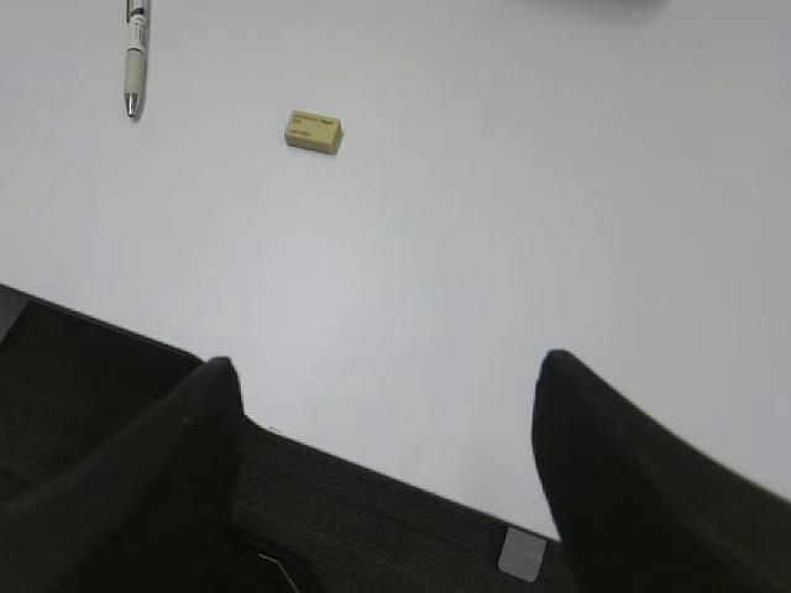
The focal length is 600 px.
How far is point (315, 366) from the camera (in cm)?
32.9
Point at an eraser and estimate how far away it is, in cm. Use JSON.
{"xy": [314, 132], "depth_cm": 38.3}
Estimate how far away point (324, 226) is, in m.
0.37
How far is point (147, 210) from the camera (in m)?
0.37
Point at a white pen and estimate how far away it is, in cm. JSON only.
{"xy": [139, 27], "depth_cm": 42.3}
